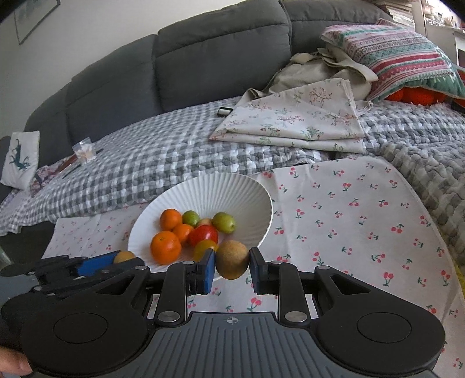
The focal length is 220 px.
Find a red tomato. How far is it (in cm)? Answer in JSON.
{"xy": [205, 231], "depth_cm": 28.0}
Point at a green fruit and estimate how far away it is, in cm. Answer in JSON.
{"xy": [223, 222], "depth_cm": 29.1}
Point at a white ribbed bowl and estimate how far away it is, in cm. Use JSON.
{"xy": [236, 194], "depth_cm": 33.9}
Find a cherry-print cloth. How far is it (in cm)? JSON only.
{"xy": [352, 215], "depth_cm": 26.6}
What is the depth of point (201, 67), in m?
0.733
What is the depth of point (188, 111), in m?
0.742
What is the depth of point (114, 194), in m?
0.442
